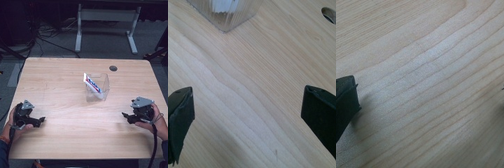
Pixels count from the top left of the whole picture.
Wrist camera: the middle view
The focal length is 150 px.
Operator: farther from camera: the box at pixel <225, 15> or the spot at pixel <175, 131>?
a: the box at pixel <225, 15> b: the spot at pixel <175, 131>
Robot: a: the box at pixel <225, 15>
Operator: Which of the spot at pixel <174, 111> and the spot at pixel <292, 106> is at the front, depth-wise?
a: the spot at pixel <292, 106> b: the spot at pixel <174, 111>
Robot: b: the spot at pixel <174, 111>
Operator: From the camera's point of view, is the spot at pixel <319, 113> or the spot at pixel <270, 48> farther away?
a: the spot at pixel <270, 48> b: the spot at pixel <319, 113>
Robot: a: the spot at pixel <270, 48>
